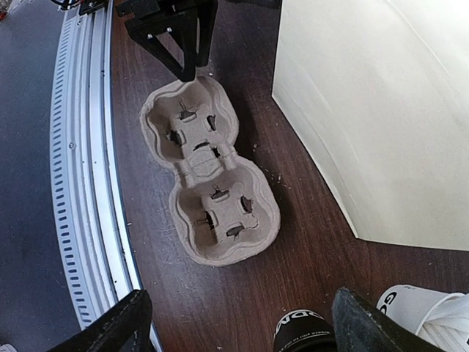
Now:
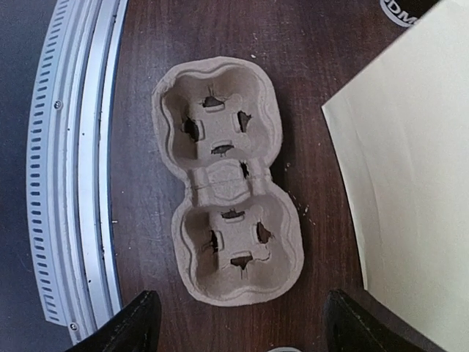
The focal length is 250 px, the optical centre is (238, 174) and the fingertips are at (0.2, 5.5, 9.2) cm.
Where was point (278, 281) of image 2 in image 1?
[264, 235]
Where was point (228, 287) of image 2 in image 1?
[224, 250]
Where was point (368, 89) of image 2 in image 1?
[284, 63]
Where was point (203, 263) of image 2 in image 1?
[200, 234]
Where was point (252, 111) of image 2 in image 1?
[214, 111]
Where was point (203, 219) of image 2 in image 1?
[196, 202]
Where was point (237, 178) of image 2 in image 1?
[210, 158]
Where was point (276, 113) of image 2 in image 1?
[229, 105]
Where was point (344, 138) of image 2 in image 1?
[291, 112]
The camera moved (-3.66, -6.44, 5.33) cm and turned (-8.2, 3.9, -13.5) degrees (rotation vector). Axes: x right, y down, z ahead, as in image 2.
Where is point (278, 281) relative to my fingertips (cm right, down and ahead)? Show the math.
In image 1: (264, 235)
Lens distortion: too large to triangulate
Depth ≈ 20.1 cm
Right of the camera ≈ 3.5 cm
Down from the camera ≈ 9.3 cm
From the fingertips = (right, down, depth) − fingertips = (3.5, 9.3, 20.1) − (0.2, 5.5, 9.2) = (3.3, 3.8, 10.9) cm
Between the fingers? no
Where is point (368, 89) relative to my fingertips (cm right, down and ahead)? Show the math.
In image 1: (284, 63)
Lens distortion: too large to triangulate
Depth ≈ 15.6 cm
Right of the camera ≈ 9.5 cm
Down from the camera ≈ -6.2 cm
From the fingertips = (right, down, depth) − fingertips = (9.5, -6.2, 15.6) − (0.2, 5.5, 9.2) = (9.3, -11.7, 6.4) cm
Between the fingers? no
